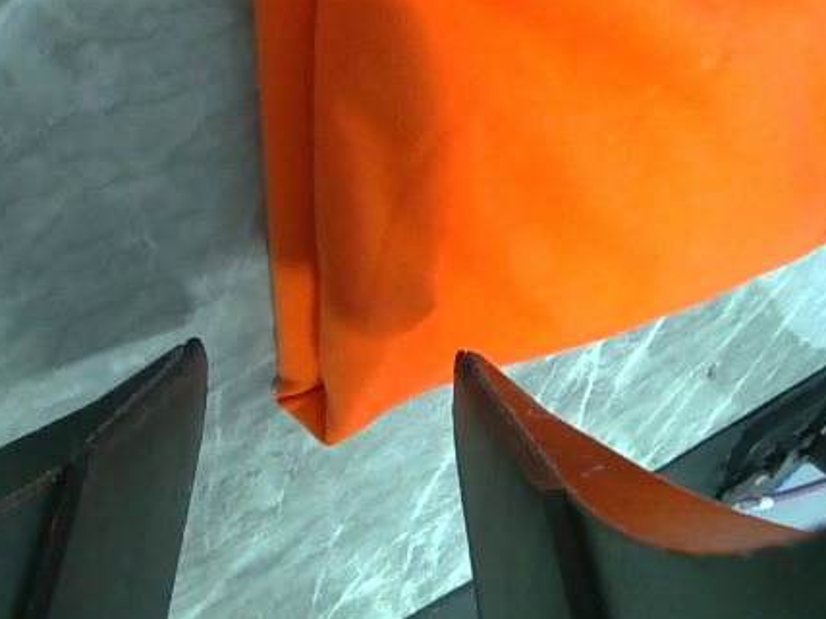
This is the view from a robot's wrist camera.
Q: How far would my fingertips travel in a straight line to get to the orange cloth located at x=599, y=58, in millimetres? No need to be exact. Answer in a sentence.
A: The fingertips are 79 mm from the orange cloth located at x=599, y=58.
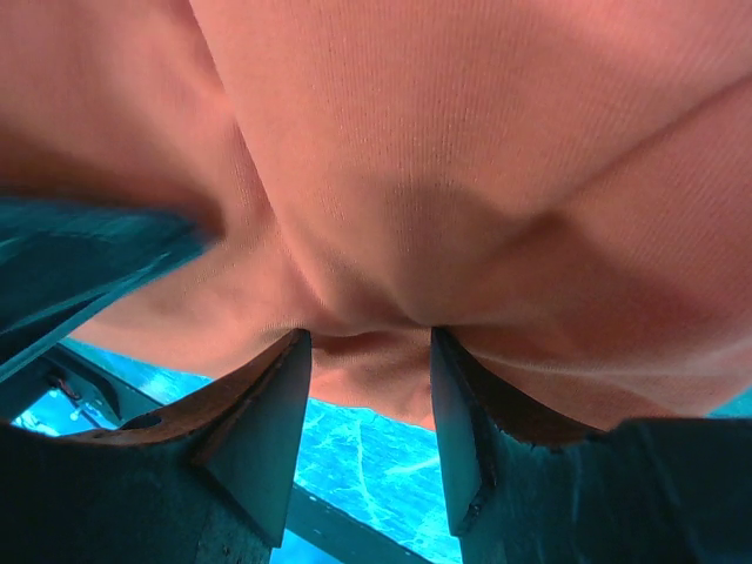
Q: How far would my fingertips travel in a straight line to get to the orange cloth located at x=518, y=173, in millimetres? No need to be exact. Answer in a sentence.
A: The fingertips are 75 mm from the orange cloth located at x=518, y=173.
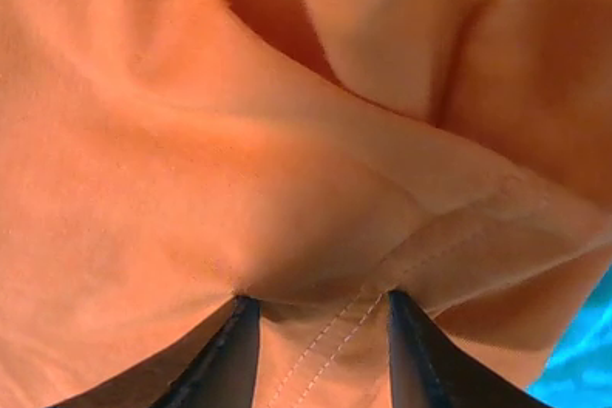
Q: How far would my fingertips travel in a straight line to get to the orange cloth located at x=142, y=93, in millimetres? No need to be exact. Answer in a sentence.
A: The fingertips are 64 mm from the orange cloth located at x=142, y=93.
